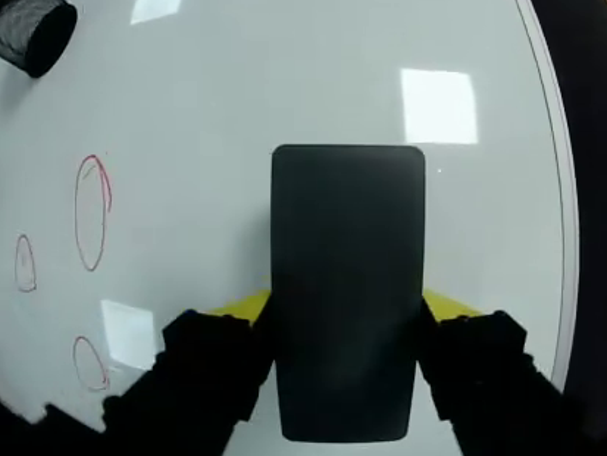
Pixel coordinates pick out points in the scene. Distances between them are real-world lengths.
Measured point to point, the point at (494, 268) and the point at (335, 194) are 13 centimeters apart.
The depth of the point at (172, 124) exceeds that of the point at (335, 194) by 8 centimeters.
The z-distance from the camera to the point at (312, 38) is 17 centimeters.
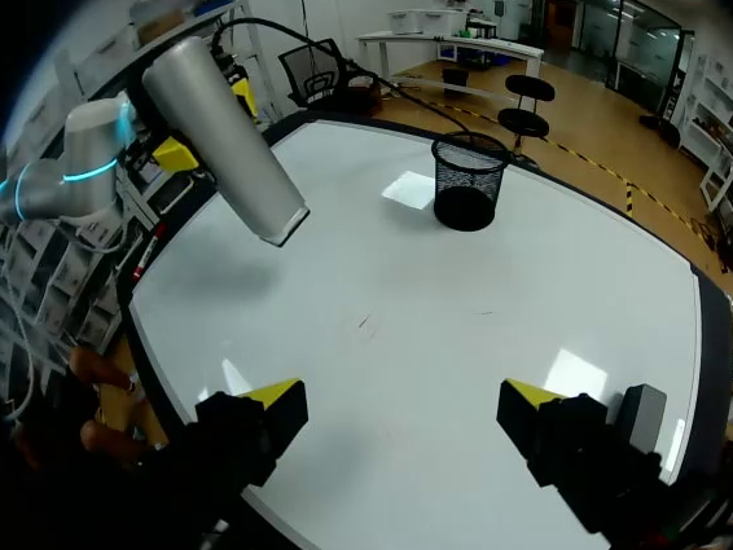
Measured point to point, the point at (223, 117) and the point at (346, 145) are 37 centimeters apart.
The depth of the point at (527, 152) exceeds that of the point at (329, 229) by 125 centimeters.
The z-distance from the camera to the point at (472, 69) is 301 centimeters.
